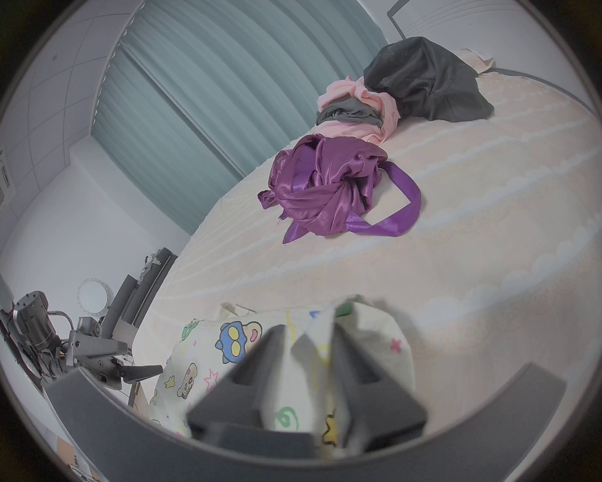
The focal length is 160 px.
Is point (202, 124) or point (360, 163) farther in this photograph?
point (202, 124)

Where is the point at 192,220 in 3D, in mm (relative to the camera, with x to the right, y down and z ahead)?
(-1589, -308, 2130)

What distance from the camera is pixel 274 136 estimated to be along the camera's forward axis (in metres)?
1.258

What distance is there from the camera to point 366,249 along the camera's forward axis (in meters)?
0.145

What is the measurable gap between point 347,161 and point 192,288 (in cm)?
46.0

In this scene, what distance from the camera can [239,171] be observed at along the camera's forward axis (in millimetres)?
1536

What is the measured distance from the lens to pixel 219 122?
1169 mm

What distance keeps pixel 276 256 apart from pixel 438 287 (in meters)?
0.190

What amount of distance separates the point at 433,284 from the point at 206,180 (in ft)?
6.736

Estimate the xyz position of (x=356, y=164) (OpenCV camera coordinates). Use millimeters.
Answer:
(55, -76, 146)

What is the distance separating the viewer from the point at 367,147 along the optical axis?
0.537ft

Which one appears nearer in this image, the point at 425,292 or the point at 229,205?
the point at 425,292

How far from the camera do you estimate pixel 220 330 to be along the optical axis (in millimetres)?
141

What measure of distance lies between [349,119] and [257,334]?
33.1 centimetres

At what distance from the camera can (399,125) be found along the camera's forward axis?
265 mm

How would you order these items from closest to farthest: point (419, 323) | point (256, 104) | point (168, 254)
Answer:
1. point (419, 323)
2. point (256, 104)
3. point (168, 254)

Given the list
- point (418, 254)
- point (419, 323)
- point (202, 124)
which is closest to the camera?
point (419, 323)

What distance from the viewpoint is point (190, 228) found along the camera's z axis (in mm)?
2270

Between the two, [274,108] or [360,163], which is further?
[274,108]

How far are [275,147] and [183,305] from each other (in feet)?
4.619

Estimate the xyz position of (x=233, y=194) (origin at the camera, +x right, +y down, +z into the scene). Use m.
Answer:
(-0.442, -0.314, 1.009)

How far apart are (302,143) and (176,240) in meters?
2.751

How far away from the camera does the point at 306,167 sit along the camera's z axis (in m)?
0.191
